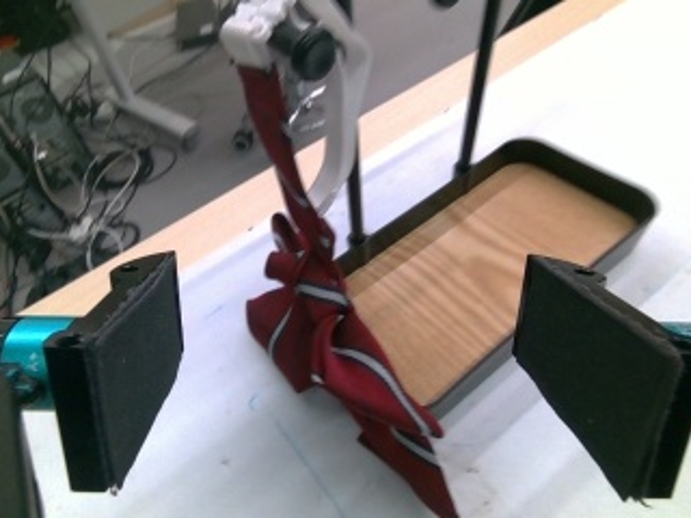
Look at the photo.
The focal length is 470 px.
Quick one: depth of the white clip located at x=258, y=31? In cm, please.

About 12.0 cm.

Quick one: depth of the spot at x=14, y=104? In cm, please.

About 119.5 cm.

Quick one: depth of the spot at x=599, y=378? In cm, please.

About 8.2 cm.

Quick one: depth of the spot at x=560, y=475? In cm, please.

About 22.1 cm.

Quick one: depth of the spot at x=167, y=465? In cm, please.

About 23.5 cm.

